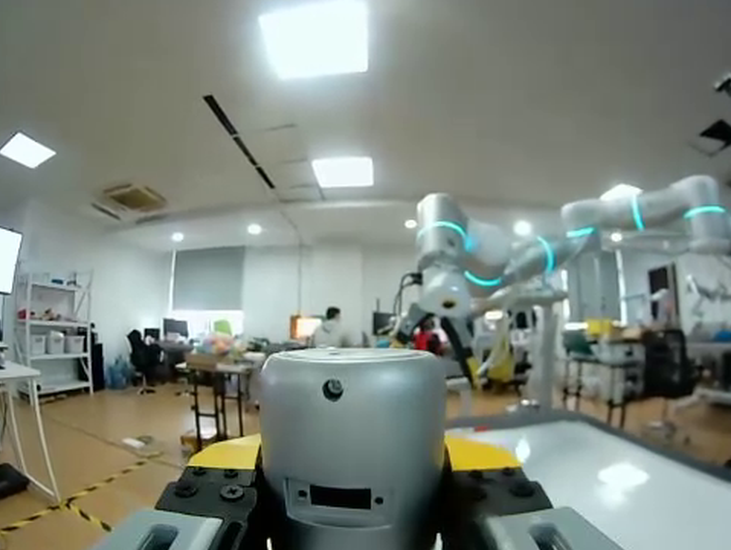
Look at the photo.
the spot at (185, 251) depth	516.9 cm
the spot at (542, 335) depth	207.1 cm
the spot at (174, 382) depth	464.4 cm
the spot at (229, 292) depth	510.3 cm
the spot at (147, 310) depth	480.6 cm
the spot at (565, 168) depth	297.3 cm
